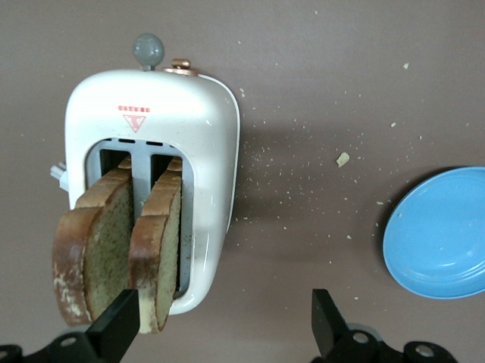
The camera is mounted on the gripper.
In the wrist camera image, what side-to-side and up-down translation aligns the tool tip with the toaster? -> I'd say 62 millimetres to the left and 109 millimetres up.
How deep is the slice at (154, 247) relative to the fingertips, in the gripper's pointing direction? -> The slice at (154, 247): 18 millimetres.
Vertically, in the tool's frame, how far is it from the tool tip's line to the slice at (154, 247)? -> Moving 22 millimetres up aligns it.
If the hand keeps moving straight where it points, how far until the fingertips are level with the blue plate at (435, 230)? -> 245 millimetres more.
Tool tip moves 100 millimetres along its heading. Still short of the grey knob afterwards? -> no
Please report the left/right offset of the grey knob from the gripper. -> I'd say 63 millimetres to the left.
